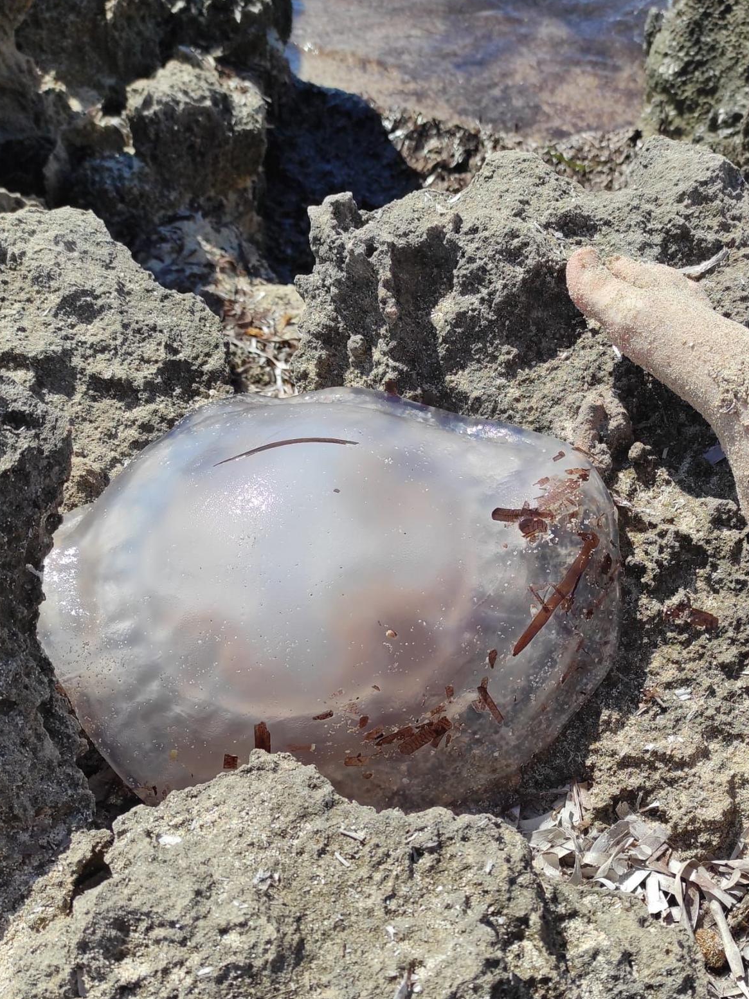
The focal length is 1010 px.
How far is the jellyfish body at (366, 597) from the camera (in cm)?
56.0
